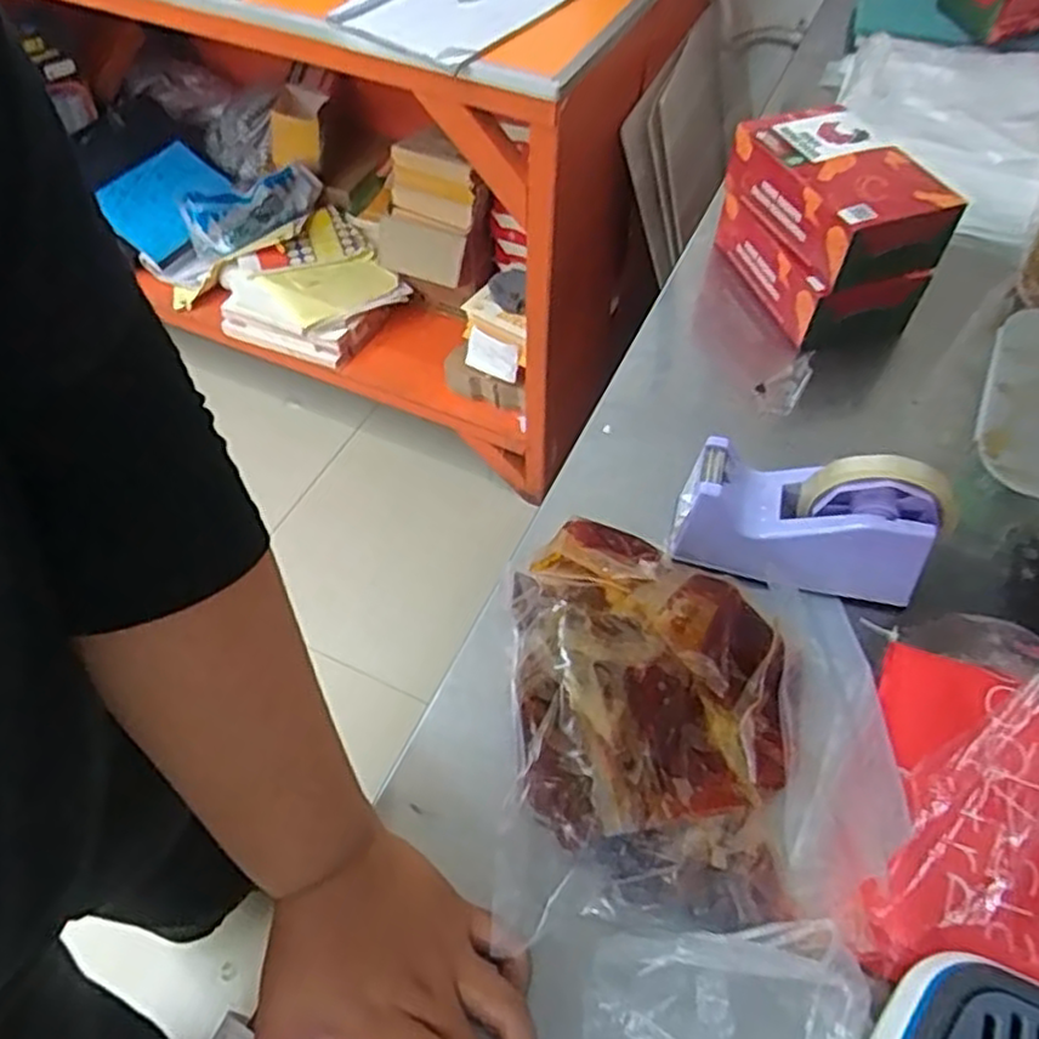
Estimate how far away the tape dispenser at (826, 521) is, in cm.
51.9
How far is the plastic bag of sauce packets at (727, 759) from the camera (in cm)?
46.1
